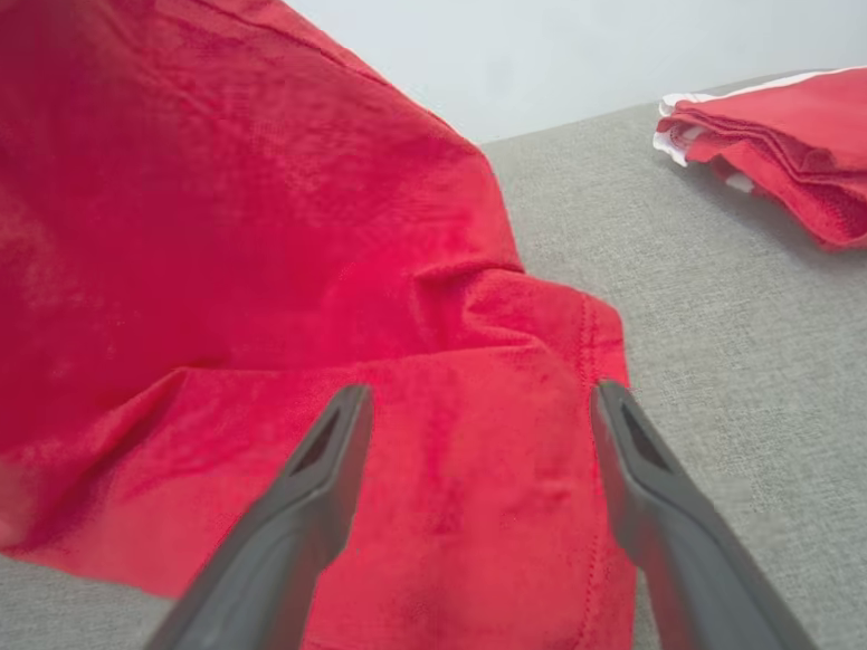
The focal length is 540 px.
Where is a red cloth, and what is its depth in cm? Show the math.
Position in the image: (144, 229)
Opposite edges: (53, 565), (387, 84)
Span in the image = √((387 - 53)² + (565 - 84)²) = 586 px
Actual span ≈ 22.9 cm
Distance = focal length · actual span / span in the image = 540 · 22.9 / 586 = 21.1 cm
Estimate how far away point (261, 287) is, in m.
0.230
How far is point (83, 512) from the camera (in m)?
0.210
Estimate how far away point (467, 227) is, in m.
0.228
